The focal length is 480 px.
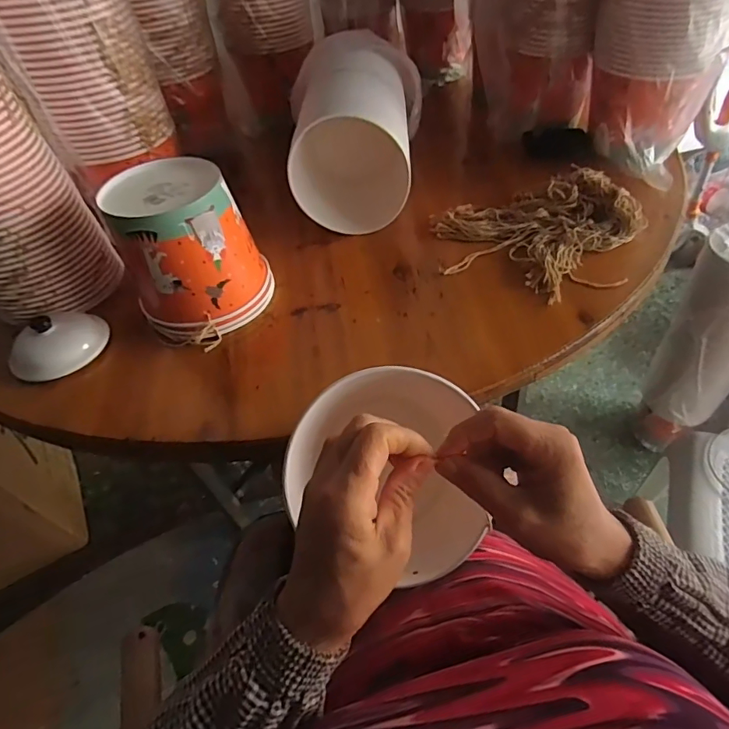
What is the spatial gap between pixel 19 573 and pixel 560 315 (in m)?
1.370

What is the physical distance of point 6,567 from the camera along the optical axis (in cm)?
118.0

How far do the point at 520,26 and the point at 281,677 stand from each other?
0.902 metres

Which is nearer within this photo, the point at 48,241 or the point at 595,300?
the point at 595,300

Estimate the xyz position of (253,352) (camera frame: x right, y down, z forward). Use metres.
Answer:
(-0.128, -0.012, 0.585)

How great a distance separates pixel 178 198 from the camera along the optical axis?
1.801 ft

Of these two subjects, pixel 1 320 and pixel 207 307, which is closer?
pixel 207 307

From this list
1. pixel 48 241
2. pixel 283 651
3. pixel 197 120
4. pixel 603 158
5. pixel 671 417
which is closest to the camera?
pixel 283 651

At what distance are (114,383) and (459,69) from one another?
0.953 meters

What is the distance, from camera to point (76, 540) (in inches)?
50.36

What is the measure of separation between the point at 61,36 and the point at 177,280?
285 mm

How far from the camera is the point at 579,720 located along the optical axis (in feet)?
0.662

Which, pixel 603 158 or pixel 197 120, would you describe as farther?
pixel 197 120

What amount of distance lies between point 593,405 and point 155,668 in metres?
1.270

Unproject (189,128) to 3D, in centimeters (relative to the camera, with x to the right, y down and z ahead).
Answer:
(-29.3, -40.1, 87.4)

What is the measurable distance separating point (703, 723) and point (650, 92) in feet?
2.486

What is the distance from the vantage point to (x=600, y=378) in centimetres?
138.8

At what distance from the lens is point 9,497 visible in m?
1.103

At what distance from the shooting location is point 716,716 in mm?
204

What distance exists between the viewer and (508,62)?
2.611 feet

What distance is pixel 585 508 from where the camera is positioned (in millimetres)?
248

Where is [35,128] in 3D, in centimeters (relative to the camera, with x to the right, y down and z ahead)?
(-36.9, -26.5, 59.8)

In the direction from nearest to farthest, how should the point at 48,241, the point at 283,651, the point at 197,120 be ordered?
1. the point at 283,651
2. the point at 48,241
3. the point at 197,120
